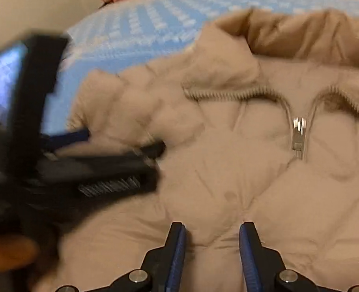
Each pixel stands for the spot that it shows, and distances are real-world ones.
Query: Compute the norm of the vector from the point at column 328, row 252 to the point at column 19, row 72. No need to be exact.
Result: 19 cm
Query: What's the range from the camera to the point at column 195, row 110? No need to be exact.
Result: 22 cm
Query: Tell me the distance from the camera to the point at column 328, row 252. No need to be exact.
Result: 9 cm
